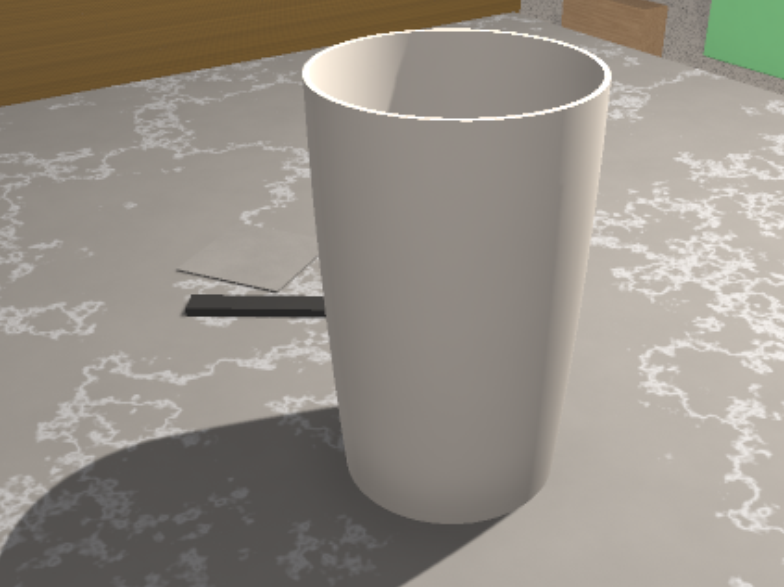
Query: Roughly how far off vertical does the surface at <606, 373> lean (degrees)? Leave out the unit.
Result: 90
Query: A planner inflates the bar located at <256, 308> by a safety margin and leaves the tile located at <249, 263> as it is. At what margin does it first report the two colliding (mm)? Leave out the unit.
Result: 14
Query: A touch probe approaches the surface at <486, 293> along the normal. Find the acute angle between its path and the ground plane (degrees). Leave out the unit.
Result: 2
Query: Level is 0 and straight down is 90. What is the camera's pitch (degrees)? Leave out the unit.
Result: 30
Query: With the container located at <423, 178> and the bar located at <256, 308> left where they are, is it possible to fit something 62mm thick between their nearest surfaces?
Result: yes
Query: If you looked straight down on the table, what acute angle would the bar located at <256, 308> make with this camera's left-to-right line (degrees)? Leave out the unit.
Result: 3
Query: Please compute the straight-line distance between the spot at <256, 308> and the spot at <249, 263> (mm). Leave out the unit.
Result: 77
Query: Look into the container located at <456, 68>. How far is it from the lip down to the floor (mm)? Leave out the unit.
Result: 219
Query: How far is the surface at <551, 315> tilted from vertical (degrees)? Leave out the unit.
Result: 3
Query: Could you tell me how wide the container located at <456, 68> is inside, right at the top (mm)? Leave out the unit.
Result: 132
